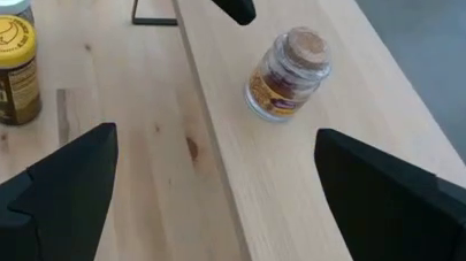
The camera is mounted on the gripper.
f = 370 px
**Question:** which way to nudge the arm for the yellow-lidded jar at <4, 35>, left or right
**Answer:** left

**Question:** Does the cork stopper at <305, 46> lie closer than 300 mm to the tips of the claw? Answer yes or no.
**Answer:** yes

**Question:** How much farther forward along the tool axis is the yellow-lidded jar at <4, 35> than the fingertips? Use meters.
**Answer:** 0.194 m

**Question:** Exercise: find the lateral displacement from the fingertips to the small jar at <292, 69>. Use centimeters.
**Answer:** 5.6 cm right

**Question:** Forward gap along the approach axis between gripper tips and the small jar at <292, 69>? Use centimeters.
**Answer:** 11.9 cm

